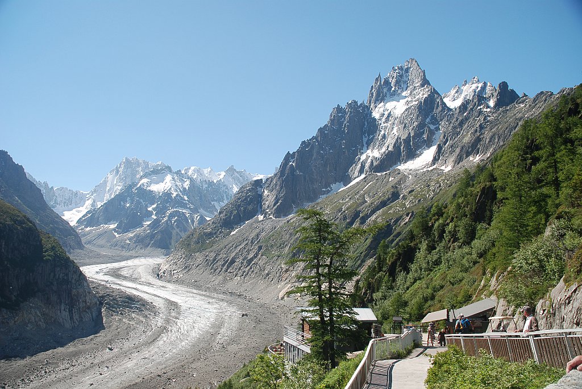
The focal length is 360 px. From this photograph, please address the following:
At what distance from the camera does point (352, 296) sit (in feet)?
80.9

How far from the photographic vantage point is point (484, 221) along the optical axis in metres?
63.2

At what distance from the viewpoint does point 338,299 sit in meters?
24.5

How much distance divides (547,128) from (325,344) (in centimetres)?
3985

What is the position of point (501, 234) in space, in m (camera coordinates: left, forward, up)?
(-27.23, 46.66, -5.16)

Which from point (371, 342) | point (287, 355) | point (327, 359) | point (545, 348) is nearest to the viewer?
point (545, 348)

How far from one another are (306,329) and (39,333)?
6986 cm

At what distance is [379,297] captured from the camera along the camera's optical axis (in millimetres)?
75188

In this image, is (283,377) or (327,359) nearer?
(283,377)

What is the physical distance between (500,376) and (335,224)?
53.0ft

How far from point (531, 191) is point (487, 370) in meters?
35.6

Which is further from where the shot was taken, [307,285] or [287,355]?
[287,355]

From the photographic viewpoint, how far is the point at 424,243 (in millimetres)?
78125

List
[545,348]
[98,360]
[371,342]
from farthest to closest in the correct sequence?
[98,360] → [371,342] → [545,348]

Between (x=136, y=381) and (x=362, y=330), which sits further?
(x=136, y=381)

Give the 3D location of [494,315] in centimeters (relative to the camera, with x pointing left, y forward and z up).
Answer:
(-1701, 3005, -1011)

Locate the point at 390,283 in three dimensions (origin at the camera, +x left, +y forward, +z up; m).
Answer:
(-21.85, 78.81, -19.42)

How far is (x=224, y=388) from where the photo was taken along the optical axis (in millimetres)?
43031

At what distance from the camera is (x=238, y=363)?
59.9 m

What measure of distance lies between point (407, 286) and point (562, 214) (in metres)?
41.4

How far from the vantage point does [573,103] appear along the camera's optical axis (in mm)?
50438

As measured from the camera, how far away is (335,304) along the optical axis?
23984 millimetres

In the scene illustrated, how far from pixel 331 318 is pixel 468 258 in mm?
38851
